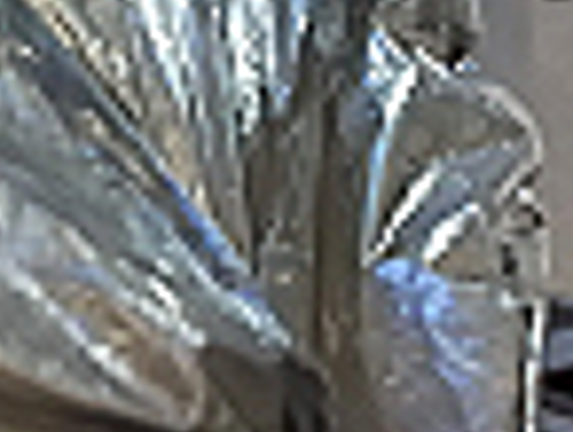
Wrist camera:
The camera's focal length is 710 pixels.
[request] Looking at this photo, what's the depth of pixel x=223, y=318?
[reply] Roughly 12.3 centimeters.
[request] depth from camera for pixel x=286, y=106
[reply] Looks like 14.7 centimeters.
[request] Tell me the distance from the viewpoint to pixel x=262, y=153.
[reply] Estimated at 14.2 centimeters.
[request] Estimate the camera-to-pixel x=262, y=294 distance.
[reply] Roughly 12.9 centimeters from the viewpoint.
